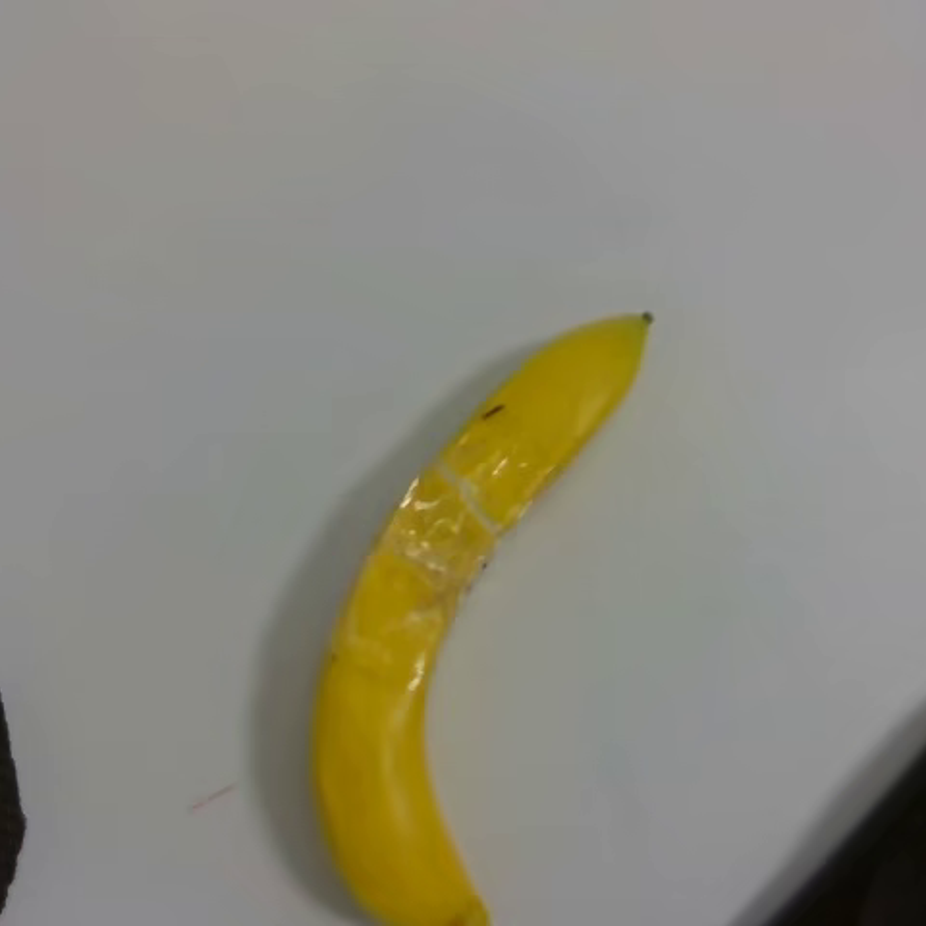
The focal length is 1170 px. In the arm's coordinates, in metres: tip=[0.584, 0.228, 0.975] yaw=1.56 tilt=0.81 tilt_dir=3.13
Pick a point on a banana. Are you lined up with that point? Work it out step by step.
Banana: pixel (392, 849)
Going straight down, the gripper lands at: (485, 875)
Gap right in the picture ≈ -0.024 m
Gap up in the picture ≈ 0.005 m
Picture right, in the arm's axes = (cos(yaw), sin(yaw)) = (cos(1.56), sin(1.56)) = (0.011, 1.000)
Picture up, in the arm's axes = (-sin(yaw), cos(yaw)) = (-1.000, 0.011)
Move = gap right × picture right + gap up × picture up = -0.024 × (0.011, 1.000) + 0.005 × (-1.000, 0.011) = (-0.005, -0.024) m
Target = tip + move = (0.584, 0.228) + (-0.005, -0.024) = (0.579, 0.204) m
Length of the move = √((-0.005)² + (-0.024)²) = 0.025 m
Lined up (within 0.02 m)? 0.025 ≥ 0.02, so no
